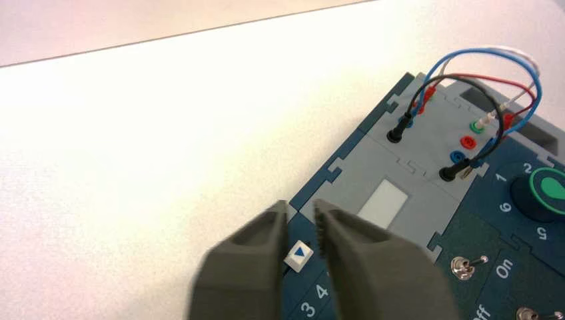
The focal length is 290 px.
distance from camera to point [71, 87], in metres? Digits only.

0.365

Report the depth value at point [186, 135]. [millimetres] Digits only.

348

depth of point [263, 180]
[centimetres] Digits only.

33.1

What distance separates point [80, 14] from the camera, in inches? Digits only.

13.6

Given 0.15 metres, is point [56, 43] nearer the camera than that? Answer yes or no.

No

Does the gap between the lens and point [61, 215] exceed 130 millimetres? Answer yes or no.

Yes

